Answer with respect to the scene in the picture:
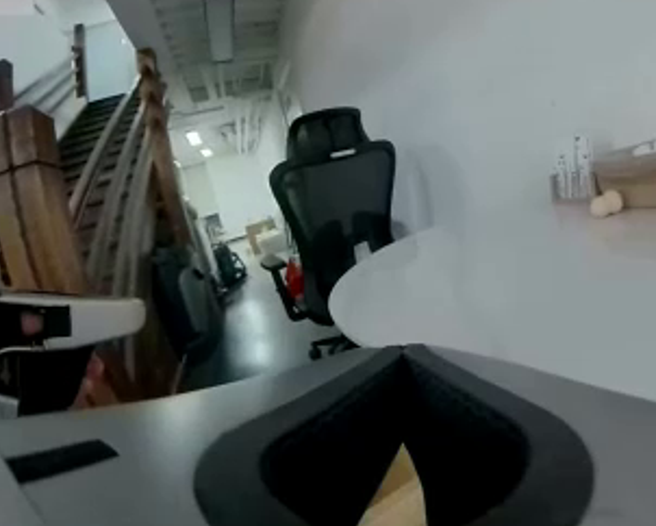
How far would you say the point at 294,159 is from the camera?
3.617ft

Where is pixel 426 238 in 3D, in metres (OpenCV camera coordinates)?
(0.204, -0.048, 0.666)

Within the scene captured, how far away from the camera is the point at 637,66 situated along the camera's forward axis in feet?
1.124

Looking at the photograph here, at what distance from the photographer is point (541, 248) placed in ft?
1.310

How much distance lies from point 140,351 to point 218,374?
1.909 feet

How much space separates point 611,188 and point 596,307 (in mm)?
318

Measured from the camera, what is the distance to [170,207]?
108.85 inches

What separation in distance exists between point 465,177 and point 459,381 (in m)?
1.025

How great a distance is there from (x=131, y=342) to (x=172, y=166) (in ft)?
5.981

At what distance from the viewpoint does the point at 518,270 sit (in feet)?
1.215

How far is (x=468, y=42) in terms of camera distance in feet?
2.364

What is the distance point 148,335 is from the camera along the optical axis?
5.676 ft

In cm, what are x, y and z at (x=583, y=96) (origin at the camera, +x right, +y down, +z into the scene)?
(51.8, -32.6, 47.8)

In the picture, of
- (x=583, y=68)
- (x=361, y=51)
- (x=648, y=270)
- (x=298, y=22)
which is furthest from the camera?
(x=298, y=22)

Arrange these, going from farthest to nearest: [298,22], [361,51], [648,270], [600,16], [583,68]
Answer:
[298,22] > [361,51] > [583,68] > [600,16] > [648,270]

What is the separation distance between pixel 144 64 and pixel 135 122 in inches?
36.31

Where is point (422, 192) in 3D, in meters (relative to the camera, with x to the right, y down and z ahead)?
(0.381, -0.282, 1.279)

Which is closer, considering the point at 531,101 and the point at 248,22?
the point at 531,101

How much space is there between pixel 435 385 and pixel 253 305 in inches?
123.79

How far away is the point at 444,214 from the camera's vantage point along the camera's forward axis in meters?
1.188

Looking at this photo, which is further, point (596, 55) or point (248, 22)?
point (248, 22)

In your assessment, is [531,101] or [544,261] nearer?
[544,261]

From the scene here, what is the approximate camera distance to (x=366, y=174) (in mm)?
1228
